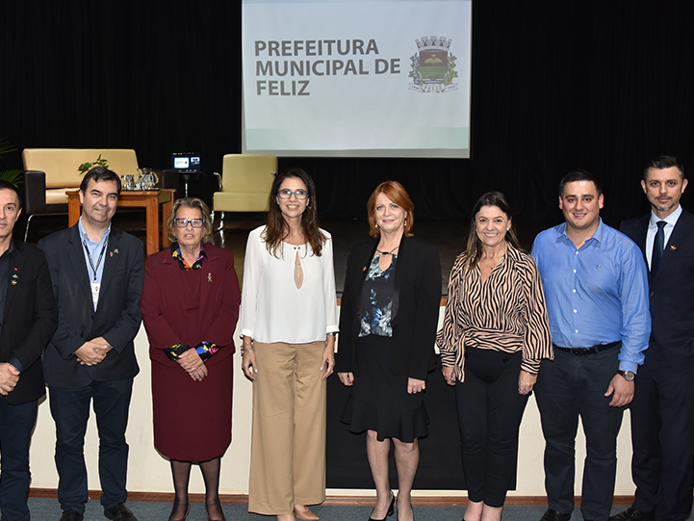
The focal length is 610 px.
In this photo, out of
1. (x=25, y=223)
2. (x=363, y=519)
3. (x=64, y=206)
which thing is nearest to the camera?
(x=363, y=519)

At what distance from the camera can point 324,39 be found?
7925 mm

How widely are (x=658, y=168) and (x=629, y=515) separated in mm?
1580

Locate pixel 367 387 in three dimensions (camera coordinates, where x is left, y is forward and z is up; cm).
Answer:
(-8, 258, -53)

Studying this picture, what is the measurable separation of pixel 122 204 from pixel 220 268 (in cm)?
313

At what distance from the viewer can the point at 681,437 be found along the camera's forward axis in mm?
2632

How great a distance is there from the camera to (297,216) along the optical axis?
2.56 meters

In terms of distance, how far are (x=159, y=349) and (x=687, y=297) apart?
2198 mm

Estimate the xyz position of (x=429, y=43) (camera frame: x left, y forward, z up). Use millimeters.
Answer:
(-1067, 7939, 2797)

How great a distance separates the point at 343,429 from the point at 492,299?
3.98 feet

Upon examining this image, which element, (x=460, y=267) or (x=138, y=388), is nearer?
(x=460, y=267)

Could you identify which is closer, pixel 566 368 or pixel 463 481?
pixel 566 368

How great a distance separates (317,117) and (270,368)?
241 inches

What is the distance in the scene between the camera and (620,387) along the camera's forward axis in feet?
8.21

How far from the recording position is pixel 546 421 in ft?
8.82

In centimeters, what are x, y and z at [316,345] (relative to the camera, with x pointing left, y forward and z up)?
(13, 262, -36)

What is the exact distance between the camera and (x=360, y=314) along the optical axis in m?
2.53

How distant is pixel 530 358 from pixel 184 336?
141 centimetres

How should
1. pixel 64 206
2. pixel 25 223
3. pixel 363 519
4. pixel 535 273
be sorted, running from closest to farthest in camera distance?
1. pixel 535 273
2. pixel 363 519
3. pixel 64 206
4. pixel 25 223

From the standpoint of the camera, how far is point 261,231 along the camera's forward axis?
2.59 meters

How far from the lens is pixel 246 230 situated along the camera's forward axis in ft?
25.3

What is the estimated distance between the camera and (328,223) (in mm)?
8457

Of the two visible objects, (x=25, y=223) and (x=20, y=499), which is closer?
(x=20, y=499)
